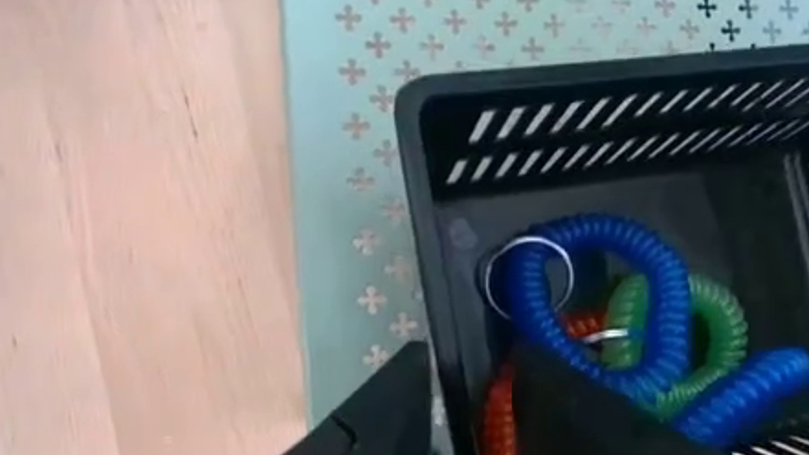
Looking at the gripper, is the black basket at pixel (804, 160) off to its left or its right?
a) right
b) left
a

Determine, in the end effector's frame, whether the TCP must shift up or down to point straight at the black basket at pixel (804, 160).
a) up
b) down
a

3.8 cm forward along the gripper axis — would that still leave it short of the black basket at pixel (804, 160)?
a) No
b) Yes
b

